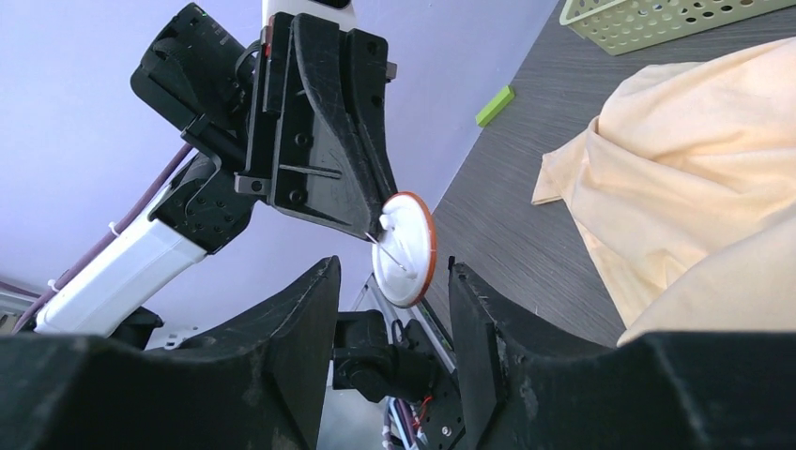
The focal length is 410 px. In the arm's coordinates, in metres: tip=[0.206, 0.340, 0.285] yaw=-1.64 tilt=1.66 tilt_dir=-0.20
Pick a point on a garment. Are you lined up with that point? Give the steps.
Garment: at (672, 177)
Spot straight below the gripper: (397, 275)
Gap right in the picture ≈ 0.069 m
Gap up in the picture ≈ 0.157 m
Picture right, in the arm's axes = (cos(yaw), sin(yaw)) = (cos(-1.64), sin(-1.64)) = (-0.069, -0.998)
Picture up, in the arm's axes = (-sin(yaw), cos(yaw)) = (0.998, -0.069)
Move = gap right × picture right + gap up × picture up = 0.069 × (-0.069, -0.998) + 0.157 × (0.998, -0.069) = (0.152, -0.080) m
New position = tip + move = (0.206, 0.340) + (0.152, -0.080) = (0.358, 0.260) m
Length of the move = √(0.152² + (-0.080)²) = 0.172 m
Lined up (within 0.02 m)? 0.172 ≥ 0.02, so no
